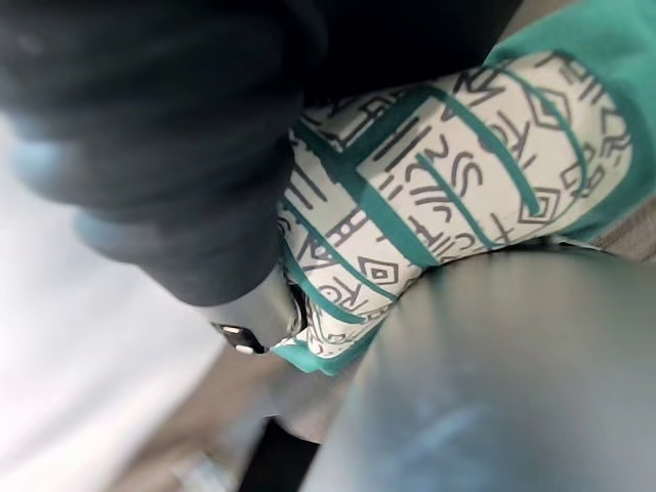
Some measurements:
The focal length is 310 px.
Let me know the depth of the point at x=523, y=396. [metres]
0.105 metres.
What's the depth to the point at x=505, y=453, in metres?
0.096 metres.
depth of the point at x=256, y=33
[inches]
2.4 inches.
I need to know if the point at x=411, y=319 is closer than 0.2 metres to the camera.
Yes.
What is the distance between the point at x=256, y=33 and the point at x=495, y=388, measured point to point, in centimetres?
12.9 centimetres.
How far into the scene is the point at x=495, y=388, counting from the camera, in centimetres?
11.2 centimetres.
